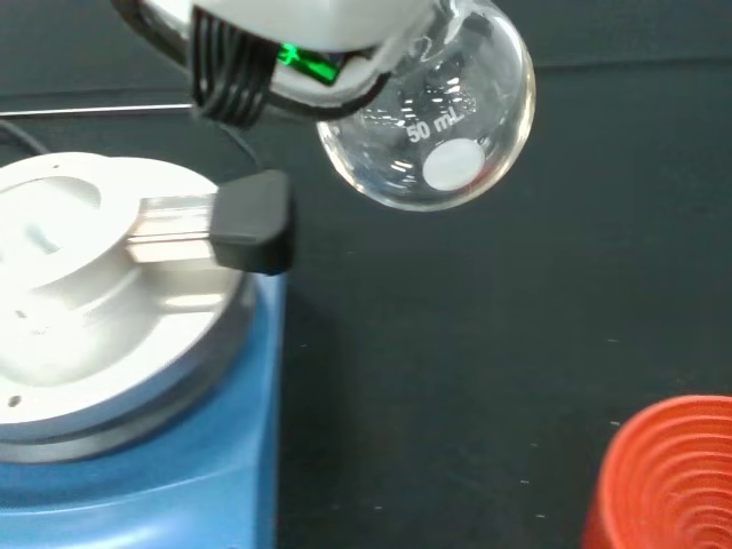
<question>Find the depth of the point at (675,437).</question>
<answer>roughly 0.27 meters</answer>
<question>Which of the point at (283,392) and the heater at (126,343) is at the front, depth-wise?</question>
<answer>the heater at (126,343)</answer>
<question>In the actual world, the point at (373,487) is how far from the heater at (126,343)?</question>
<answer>roughly 0.13 meters</answer>
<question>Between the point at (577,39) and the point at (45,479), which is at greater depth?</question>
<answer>the point at (577,39)</answer>
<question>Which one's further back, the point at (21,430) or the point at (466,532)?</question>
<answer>the point at (466,532)</answer>
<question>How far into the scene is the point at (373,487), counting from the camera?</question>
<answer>roughly 0.31 meters</answer>
